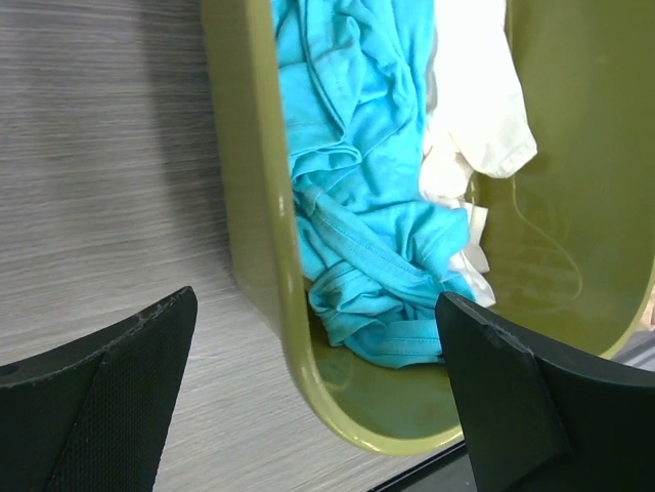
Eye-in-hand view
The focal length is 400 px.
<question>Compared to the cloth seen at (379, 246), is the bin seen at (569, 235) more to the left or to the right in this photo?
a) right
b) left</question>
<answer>a) right</answer>
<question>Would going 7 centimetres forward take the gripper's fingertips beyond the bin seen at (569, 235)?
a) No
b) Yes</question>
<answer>a) No</answer>
